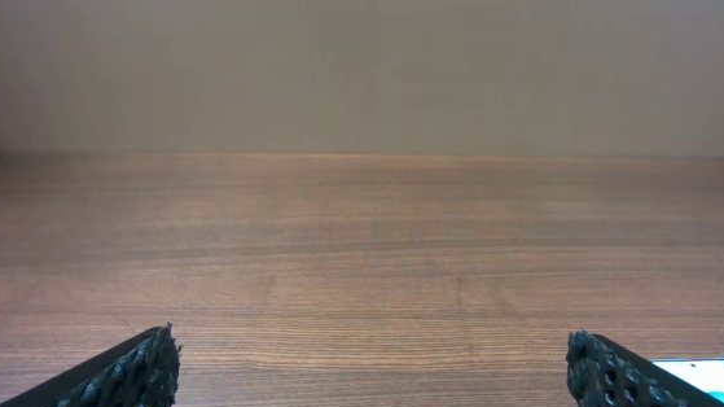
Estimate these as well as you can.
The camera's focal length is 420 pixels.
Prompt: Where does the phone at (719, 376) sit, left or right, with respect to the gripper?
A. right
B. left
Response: A.

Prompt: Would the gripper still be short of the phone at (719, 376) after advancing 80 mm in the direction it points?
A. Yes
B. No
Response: A.

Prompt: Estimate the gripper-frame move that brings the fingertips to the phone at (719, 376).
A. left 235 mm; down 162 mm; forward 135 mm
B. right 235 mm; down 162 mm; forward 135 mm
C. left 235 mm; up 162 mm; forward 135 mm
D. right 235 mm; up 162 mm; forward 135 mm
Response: B.

